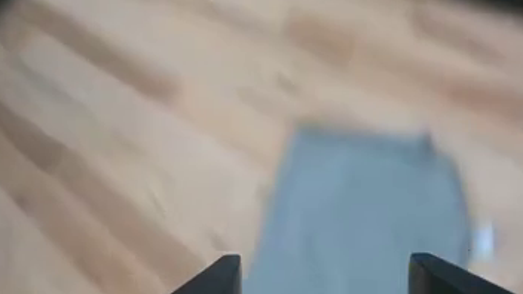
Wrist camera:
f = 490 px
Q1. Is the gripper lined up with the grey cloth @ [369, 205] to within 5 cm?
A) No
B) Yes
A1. A

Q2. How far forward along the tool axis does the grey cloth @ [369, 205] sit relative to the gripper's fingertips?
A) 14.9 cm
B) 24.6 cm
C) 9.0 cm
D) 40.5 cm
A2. B

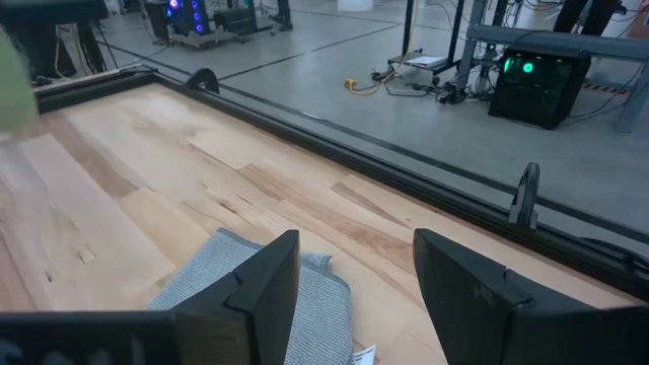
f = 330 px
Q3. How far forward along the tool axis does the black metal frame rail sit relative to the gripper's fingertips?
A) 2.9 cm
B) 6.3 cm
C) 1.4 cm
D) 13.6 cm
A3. D

